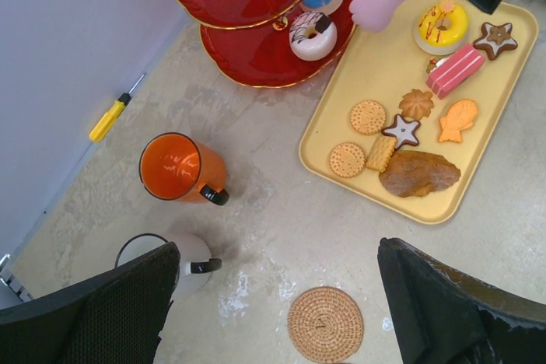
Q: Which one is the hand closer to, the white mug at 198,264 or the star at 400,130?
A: the white mug
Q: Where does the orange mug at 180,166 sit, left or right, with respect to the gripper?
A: left
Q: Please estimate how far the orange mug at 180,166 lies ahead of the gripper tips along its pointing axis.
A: ~27.4 centimetres
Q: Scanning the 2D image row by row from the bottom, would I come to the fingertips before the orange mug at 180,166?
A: yes
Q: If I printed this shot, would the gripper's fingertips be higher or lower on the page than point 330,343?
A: higher
